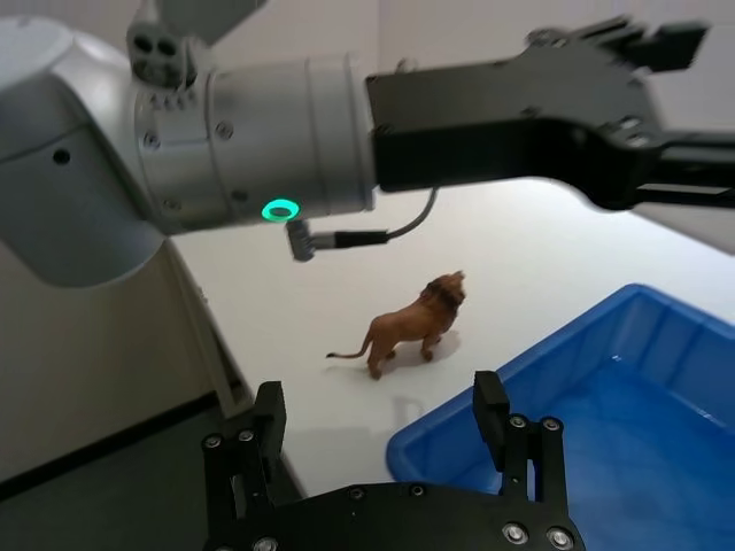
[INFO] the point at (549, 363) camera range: 11.6 in.
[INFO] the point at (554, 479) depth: 5.2 in.
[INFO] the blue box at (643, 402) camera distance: 13.1 in.
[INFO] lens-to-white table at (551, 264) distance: 19.0 in.
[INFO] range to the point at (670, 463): 11.6 in.
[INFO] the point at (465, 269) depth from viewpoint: 18.9 in.
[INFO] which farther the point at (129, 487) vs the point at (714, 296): The point at (129, 487).
